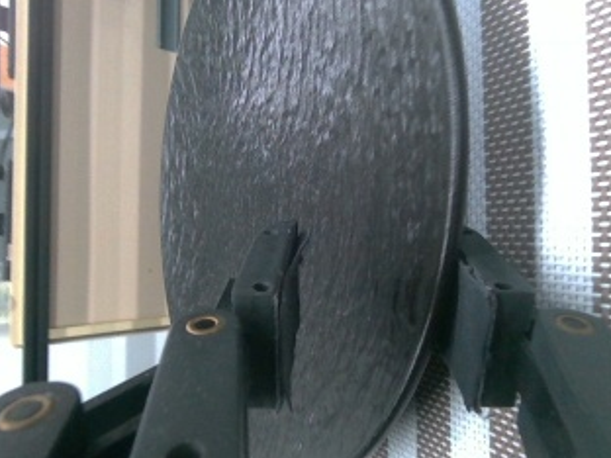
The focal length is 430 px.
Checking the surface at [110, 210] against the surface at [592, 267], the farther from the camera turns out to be the surface at [110, 210].
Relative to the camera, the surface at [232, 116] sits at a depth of nineteen centimetres.
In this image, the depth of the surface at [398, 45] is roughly ten centimetres.
